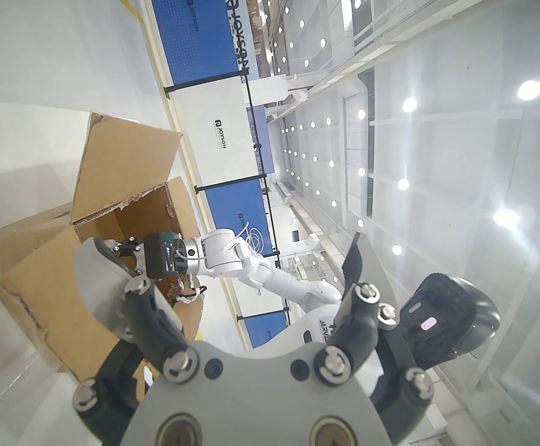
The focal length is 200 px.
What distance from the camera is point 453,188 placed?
414.3 cm

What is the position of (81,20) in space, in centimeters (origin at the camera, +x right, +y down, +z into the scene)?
(-119.0, -138.3, 116.7)

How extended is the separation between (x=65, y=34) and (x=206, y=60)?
5.822ft

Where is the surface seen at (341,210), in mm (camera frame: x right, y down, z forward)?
(3155, -598, 7622)

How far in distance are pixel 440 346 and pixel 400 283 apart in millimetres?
6856

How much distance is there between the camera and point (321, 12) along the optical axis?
18.999 feet

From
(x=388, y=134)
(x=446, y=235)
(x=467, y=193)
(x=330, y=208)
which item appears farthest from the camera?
(x=330, y=208)

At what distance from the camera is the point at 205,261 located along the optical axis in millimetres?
426

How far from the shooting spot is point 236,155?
2.95 metres

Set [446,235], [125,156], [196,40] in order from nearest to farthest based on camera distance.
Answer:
1. [125,156]
2. [196,40]
3. [446,235]

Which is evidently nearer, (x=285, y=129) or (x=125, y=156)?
(x=125, y=156)

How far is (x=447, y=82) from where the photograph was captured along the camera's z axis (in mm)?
3764

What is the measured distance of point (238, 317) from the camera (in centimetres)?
400.7

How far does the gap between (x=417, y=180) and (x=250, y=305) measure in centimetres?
495.8

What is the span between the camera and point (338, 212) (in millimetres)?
7944

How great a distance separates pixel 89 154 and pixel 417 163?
6.28 metres

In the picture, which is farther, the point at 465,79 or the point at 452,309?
the point at 465,79

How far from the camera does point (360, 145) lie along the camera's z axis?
6.32 m

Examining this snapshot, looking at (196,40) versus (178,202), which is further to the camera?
(196,40)

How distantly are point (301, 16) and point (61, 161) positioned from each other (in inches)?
371.94

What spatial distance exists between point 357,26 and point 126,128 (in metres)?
7.83

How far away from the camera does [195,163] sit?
3.00m

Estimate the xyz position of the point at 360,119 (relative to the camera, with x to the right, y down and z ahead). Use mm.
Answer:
(3140, -3280, 6056)
